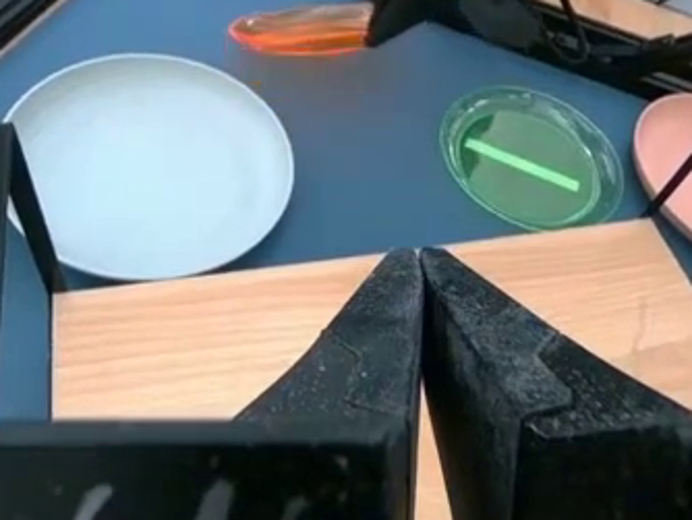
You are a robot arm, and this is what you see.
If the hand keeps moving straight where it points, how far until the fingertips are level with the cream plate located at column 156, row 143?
362 mm
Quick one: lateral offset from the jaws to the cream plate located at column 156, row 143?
163 mm to the left
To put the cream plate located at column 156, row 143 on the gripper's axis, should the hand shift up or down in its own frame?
down
